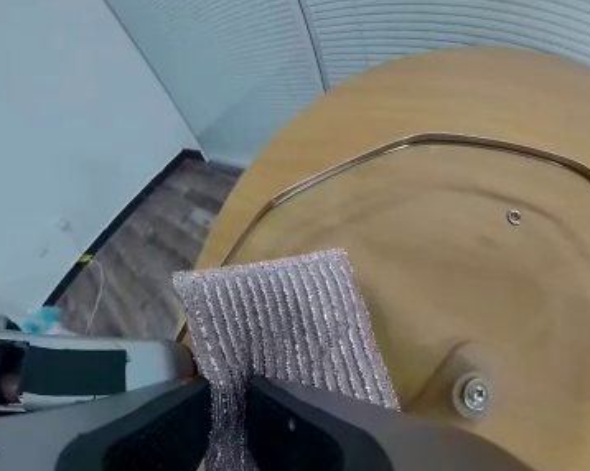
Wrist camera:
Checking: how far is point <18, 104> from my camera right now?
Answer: 766 millimeters
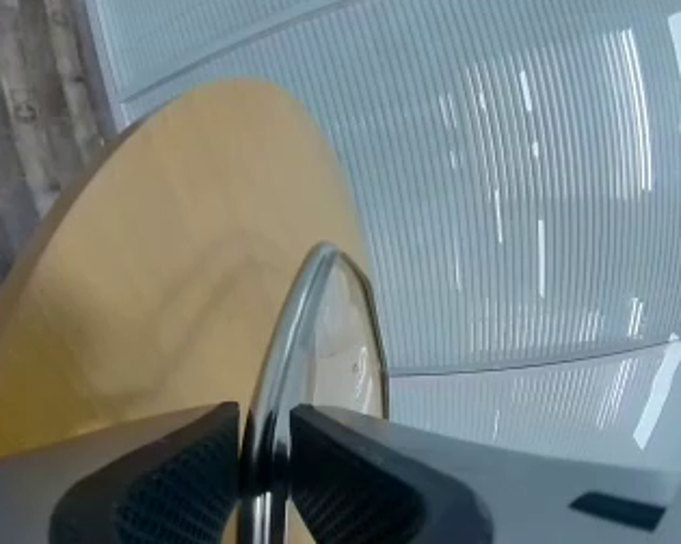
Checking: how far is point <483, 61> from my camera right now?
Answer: 692 millimeters
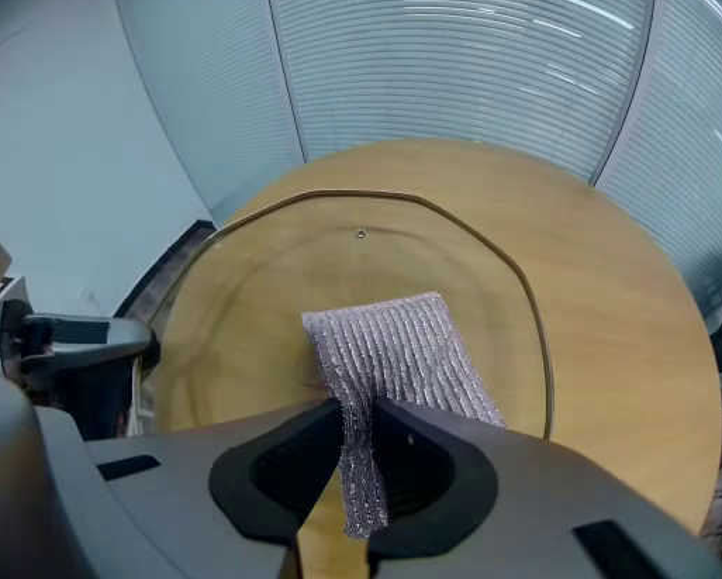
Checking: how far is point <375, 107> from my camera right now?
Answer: 570 millimeters
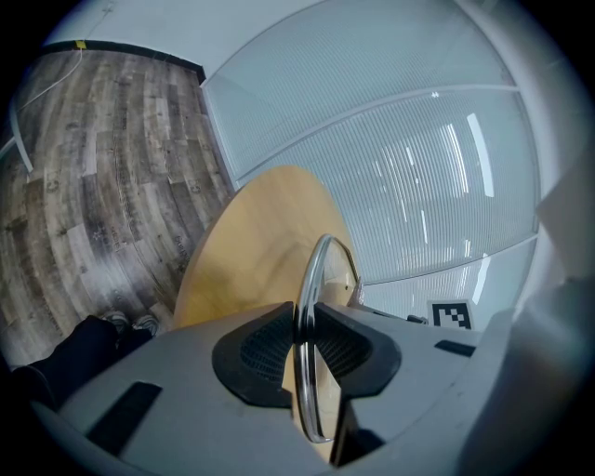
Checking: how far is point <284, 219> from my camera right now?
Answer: 223 millimeters
